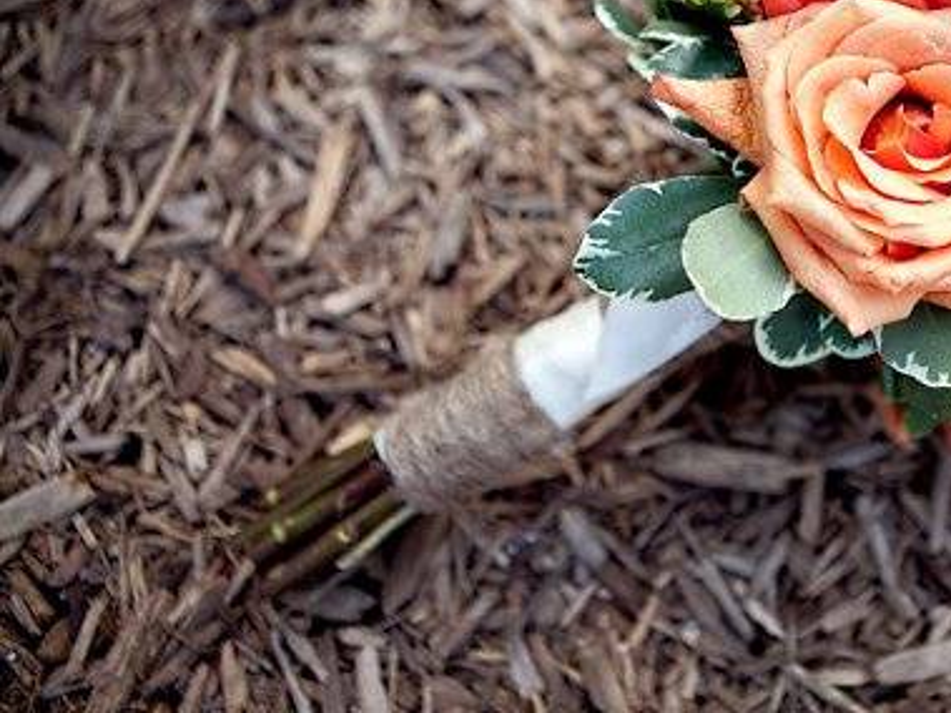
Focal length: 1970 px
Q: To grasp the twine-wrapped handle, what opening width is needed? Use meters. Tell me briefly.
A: 0.032 meters, roughly.
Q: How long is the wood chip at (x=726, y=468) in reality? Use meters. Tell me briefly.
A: I make the wood chip at (x=726, y=468) about 0.047 meters.
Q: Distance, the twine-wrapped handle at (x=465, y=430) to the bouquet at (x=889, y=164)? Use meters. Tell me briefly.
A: Close to 0.170 meters.
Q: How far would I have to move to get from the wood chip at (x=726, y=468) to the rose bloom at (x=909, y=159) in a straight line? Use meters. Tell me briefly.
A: Around 0.186 meters.
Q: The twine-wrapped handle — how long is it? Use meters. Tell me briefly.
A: I'd say 0.047 meters.
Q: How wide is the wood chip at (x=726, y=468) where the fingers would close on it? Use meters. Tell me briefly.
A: I'd put it at 0.013 meters.
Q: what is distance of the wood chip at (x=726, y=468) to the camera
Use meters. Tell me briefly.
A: 0.616 meters from the camera.
